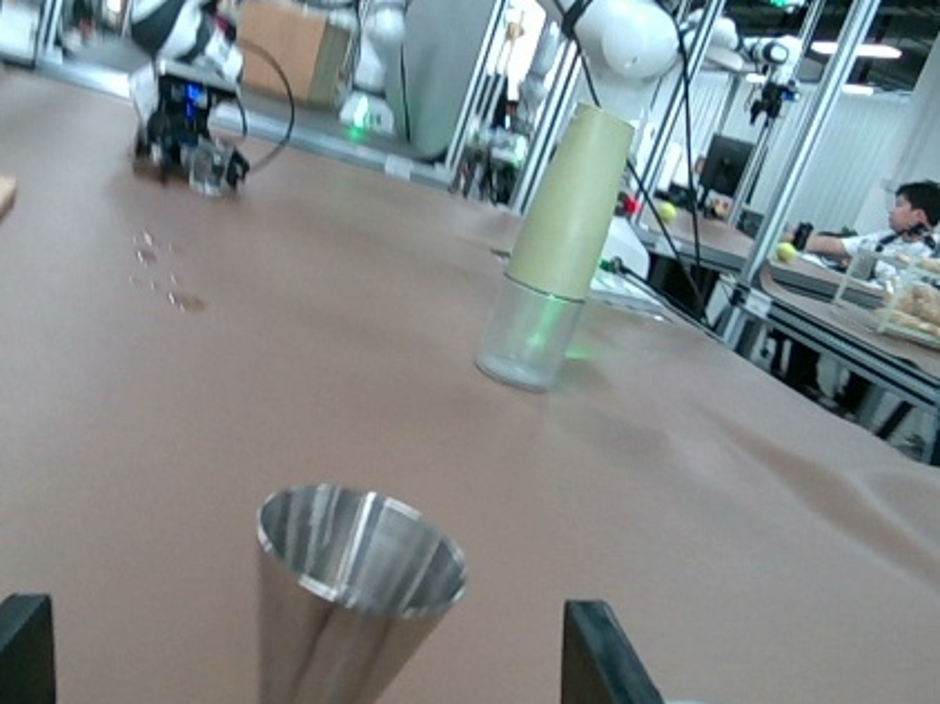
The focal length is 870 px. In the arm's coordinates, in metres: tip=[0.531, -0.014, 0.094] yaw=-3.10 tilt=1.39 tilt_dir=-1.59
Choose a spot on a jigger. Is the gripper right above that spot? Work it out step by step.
Jigger: pixel (361, 578)
Spot straight below the gripper: (312, 613)
Error right in the picture ≈ 0.012 m
Error up in the picture ≈ 0.027 m
Picture right, in the arm's axes = (cos(yaw), sin(yaw)) = (cos(-3.10), sin(-3.10)) = (-0.999, -0.042)
Picture up, in the arm's axes = (-sin(yaw), cos(yaw)) = (0.042, -0.999)
Move = error right × picture right + error up × picture up = 0.012 × (-0.999, -0.042) + 0.027 × (0.042, -0.999) = (-0.011, -0.027) m
Goal = tip + move = (0.531, -0.014) + (-0.011, -0.027) = (0.520, -0.041) m
Length of the move = √((-0.011)² + (-0.027)²) = 0.029 m
Lined up (within 0.02 m)? 0.029 ≥ 0.02, so no
